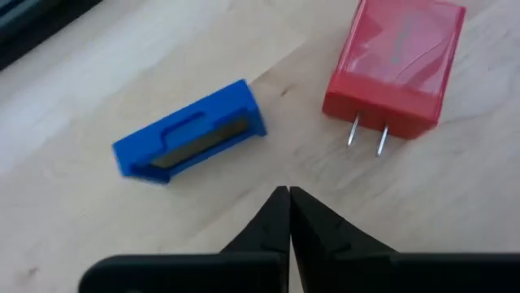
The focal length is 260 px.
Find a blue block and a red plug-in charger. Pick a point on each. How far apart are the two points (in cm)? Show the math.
Blue block: pixel (191, 133), depth ≈ 10.4 cm
Red plug-in charger: pixel (396, 60), depth ≈ 10.6 cm
Gap in the image plane ≈ 8.8 cm
Depth gap = 10.6 - 10.4 = 0.2 cm
Distance = √(gap in the image plane² + depth gap²) = √(8.8² + 0.2²) = 8.8 cm
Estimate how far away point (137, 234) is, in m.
0.131
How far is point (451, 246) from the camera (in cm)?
11.2
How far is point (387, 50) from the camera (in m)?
0.107
